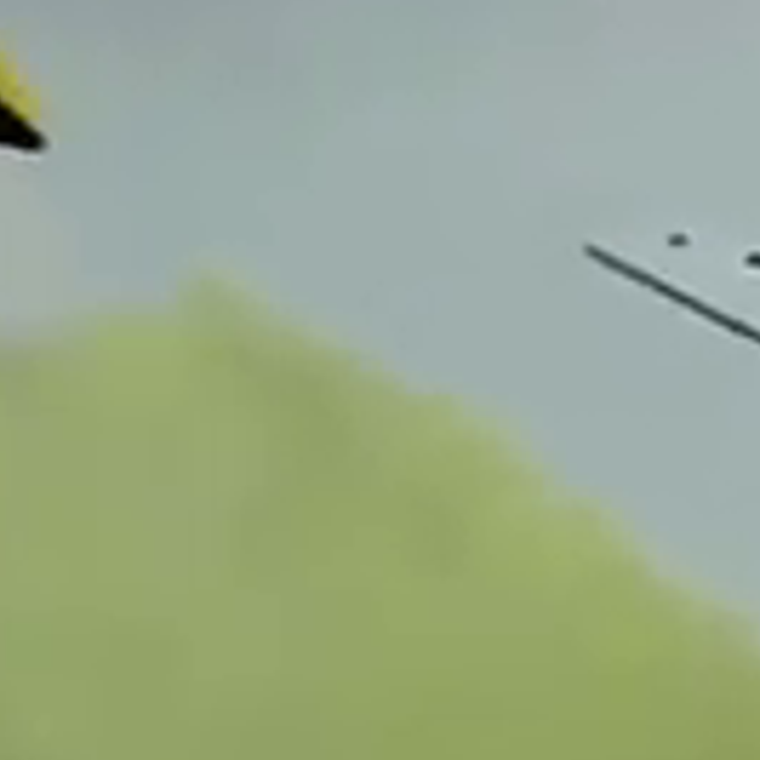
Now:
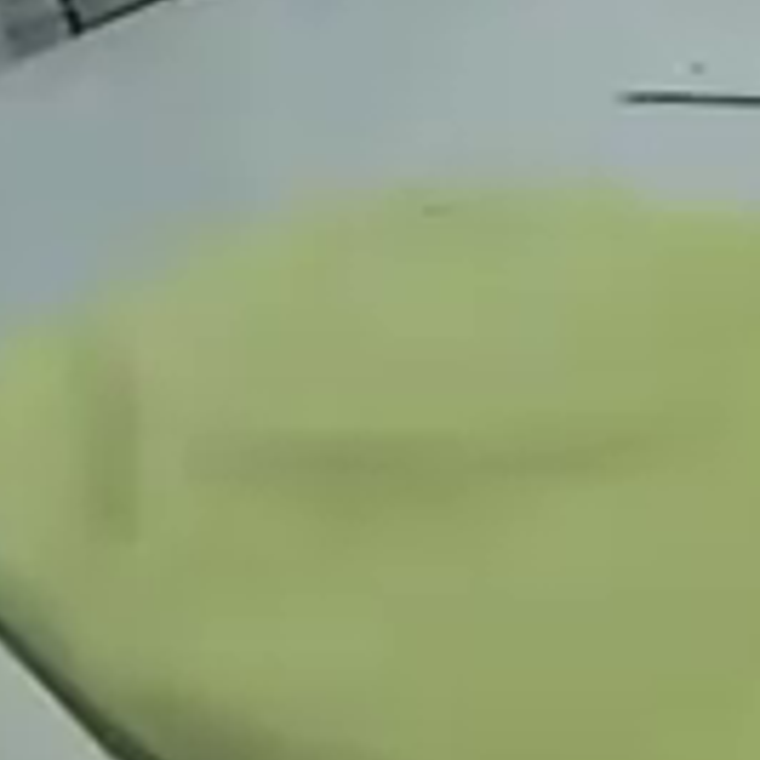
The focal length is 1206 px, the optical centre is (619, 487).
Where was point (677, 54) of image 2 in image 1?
[679, 194]
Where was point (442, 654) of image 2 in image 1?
out of view
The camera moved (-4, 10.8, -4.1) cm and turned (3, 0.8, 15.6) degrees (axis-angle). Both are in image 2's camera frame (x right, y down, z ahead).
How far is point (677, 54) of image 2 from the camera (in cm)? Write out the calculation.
Same point in image 1: (679, 194)
Lens distortion: too large to triangulate
Estimated depth: about 55.4 cm
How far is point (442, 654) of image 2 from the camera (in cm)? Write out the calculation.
Same point in image 1: out of view, so can't triangulate
Estimated depth: about 18.7 cm
